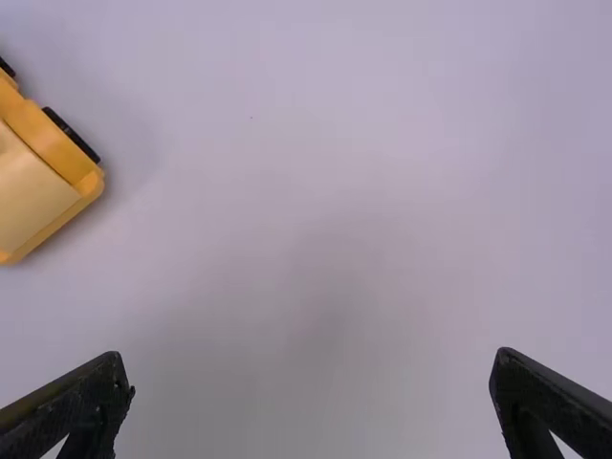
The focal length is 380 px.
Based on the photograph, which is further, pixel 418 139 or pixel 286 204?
pixel 418 139

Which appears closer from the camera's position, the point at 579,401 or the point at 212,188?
the point at 579,401

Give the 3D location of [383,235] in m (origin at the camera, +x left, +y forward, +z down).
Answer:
(-0.039, 0.189, 0.001)

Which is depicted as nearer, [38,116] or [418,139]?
[38,116]

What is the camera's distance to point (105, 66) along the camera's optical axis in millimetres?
168

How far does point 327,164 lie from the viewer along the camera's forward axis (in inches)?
7.35

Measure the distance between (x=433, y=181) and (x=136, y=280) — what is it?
154 mm

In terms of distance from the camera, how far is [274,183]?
179 mm

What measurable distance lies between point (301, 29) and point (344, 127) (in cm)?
5.6

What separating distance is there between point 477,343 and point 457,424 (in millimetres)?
41

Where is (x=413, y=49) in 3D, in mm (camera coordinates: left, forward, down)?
(-59, 207, -102)

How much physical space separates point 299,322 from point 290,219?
0.159ft

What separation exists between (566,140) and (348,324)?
175 mm

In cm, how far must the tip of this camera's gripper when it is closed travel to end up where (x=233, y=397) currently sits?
8.5

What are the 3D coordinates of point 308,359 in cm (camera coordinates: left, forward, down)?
(-0.1, 17.3, 5.8)

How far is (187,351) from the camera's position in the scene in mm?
162

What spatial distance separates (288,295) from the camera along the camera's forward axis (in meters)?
0.175

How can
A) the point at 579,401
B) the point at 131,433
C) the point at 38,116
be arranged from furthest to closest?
the point at 131,433 → the point at 38,116 → the point at 579,401

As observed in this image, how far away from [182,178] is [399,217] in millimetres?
107

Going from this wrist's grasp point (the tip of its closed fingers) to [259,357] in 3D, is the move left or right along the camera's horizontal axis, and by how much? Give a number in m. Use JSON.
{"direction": "left", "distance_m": 0.022}

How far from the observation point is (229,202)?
0.569 feet

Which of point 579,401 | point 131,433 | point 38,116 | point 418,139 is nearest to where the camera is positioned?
point 579,401

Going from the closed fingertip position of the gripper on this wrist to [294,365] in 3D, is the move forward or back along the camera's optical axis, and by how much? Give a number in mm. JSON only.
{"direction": "forward", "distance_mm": 76}

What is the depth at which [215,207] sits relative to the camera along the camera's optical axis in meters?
0.172

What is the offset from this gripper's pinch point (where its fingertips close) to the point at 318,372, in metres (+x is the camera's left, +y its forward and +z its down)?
(-0.005, 0.078, 0.029)

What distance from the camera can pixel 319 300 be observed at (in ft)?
0.582

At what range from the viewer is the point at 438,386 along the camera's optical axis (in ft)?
0.610
